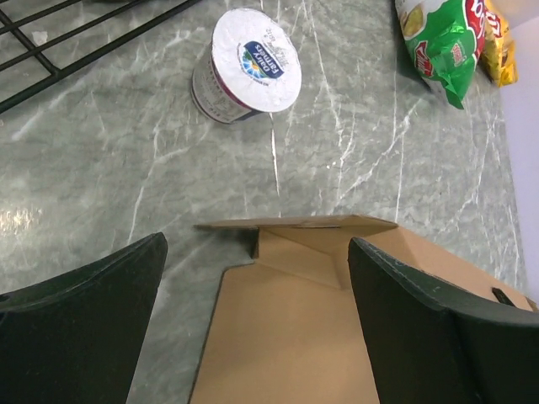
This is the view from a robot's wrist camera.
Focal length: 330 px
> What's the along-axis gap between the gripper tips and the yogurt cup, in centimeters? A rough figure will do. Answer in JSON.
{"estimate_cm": 13}
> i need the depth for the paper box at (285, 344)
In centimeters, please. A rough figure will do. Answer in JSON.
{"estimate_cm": 27}
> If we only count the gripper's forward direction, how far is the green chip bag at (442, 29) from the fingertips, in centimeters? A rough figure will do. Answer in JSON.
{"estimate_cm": 31}
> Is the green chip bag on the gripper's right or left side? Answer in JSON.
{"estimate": "right"}
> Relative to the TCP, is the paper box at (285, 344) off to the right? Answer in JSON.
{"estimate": true}
